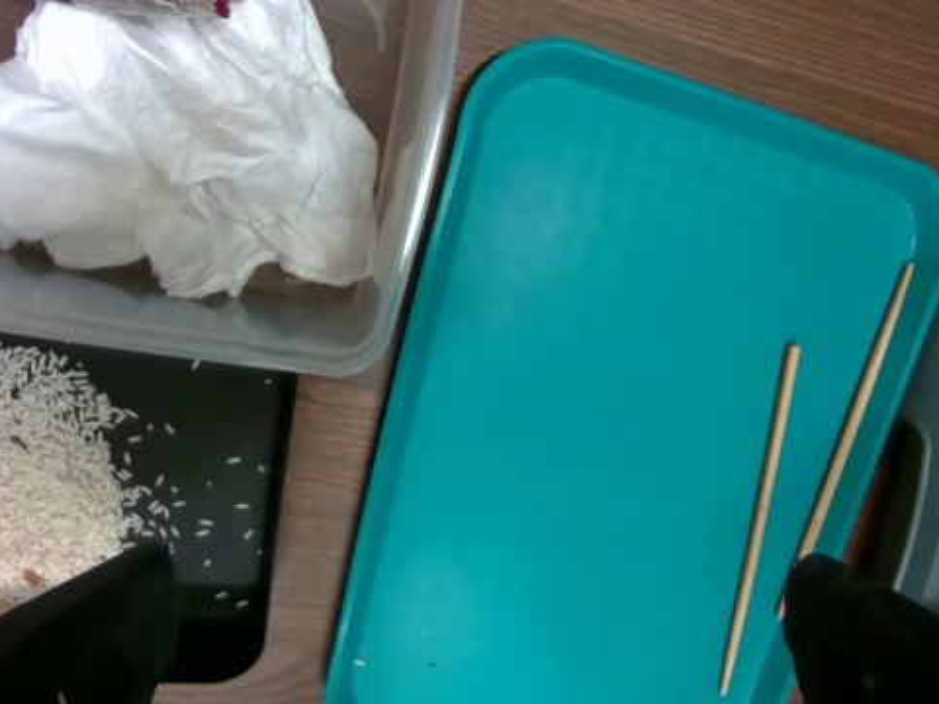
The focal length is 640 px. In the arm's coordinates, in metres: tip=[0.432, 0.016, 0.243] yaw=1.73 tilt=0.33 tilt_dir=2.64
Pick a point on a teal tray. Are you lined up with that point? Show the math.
Teal tray: pixel (675, 231)
Going straight down, the gripper lands at: (385, 328)
Offset right in the image ≈ 0.158 m
Offset up in the image ≈ 0.052 m
Image right, in the arm's axes = (cos(yaw), sin(yaw)) = (cos(1.73), sin(1.73)) = (-0.159, 0.987)
Image up, in the arm's axes = (-sin(yaw), cos(yaw)) = (-0.987, -0.159)
Move = offset right · image right + offset up · image up = 0.158 · (-0.159, 0.987) + 0.052 · (-0.987, -0.159) = (-0.076, 0.148) m
New position = tip + move = (0.432, 0.016) + (-0.076, 0.148) = (0.356, 0.164) m
Distance to move = √((-0.076)² + 0.148²) = 0.166 m
Lined up (within 0.02 m)? 0.166 ≥ 0.02, so no
